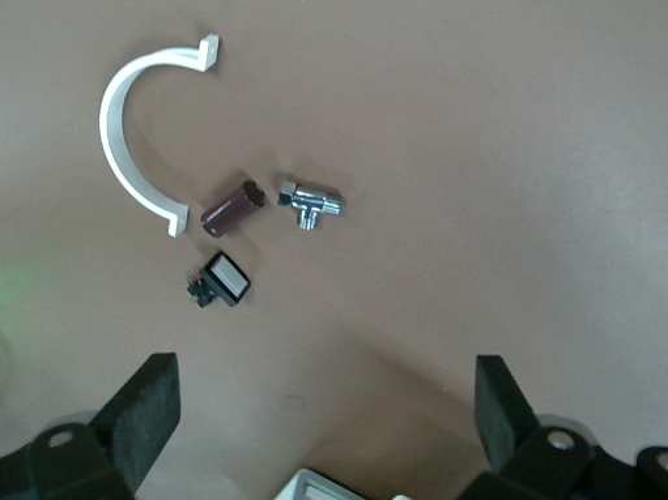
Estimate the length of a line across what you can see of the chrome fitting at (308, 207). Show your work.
Actual span ≈ 5.6 cm
Opposite edges: (279, 200), (337, 215)
Span in pixels = √((337 − 279)² + (215 − 200)²) = 60 px
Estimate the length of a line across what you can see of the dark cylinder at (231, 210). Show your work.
Actual span ≈ 6.8 cm
Opposite edges: (205, 230), (261, 188)
Span in pixels = √((261 − 205)² + (230 − 188)²) = 70 px
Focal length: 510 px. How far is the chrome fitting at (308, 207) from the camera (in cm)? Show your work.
Distance from the camera = focal length × actual span / span in pixels = 510 × 5.6 / 60 = 47.6 cm
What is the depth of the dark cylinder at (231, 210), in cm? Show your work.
Distance from the camera = focal length × actual span / span in pixels = 510 × 6.8 / 70 = 49.5 cm
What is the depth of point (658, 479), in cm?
9.1
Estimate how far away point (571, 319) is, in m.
0.50
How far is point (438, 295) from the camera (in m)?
0.51
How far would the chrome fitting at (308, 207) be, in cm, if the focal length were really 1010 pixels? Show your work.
Distance from the camera = focal length × actual span / span in pixels = 1010 × 5.6 / 60 = 94.3 cm
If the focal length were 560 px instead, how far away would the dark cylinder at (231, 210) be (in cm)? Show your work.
Distance from the camera = focal length × actual span / span in pixels = 560 × 6.8 / 70 = 54.4 cm
